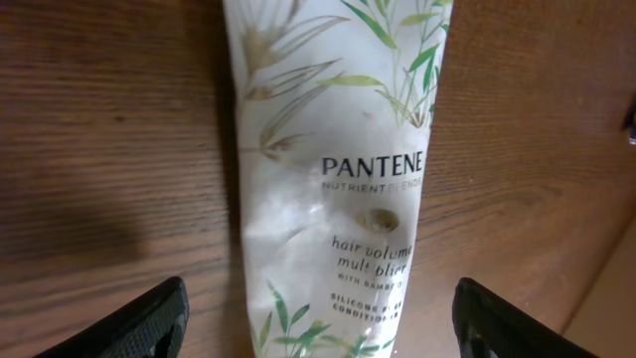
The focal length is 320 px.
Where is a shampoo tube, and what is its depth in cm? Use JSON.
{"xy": [336, 59], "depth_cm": 7.9}
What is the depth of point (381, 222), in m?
0.094
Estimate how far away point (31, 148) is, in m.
0.076
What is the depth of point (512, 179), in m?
0.219
